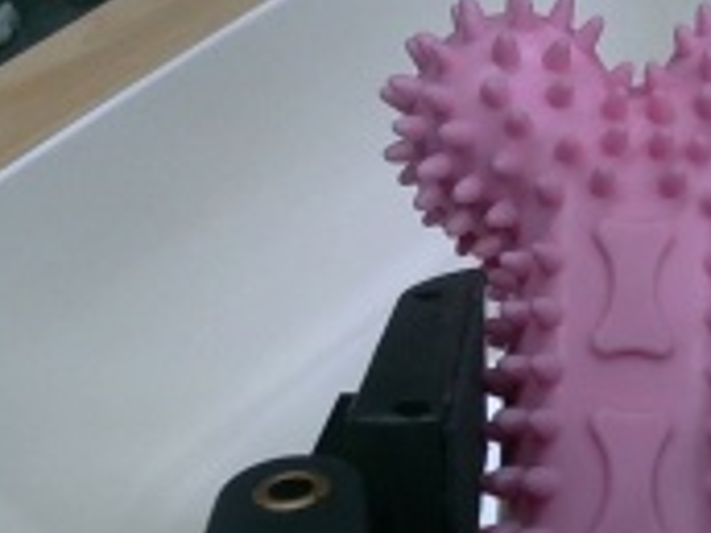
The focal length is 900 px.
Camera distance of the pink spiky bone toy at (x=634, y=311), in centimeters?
about 7.6 centimeters

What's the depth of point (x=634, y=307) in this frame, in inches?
about 3.0 inches

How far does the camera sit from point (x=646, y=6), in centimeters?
about 28.5 centimeters

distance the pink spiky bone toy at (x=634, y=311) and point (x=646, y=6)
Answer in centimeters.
about 23.8 centimeters

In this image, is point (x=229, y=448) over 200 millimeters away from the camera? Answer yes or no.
yes

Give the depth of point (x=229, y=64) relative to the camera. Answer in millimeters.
about 233 millimeters

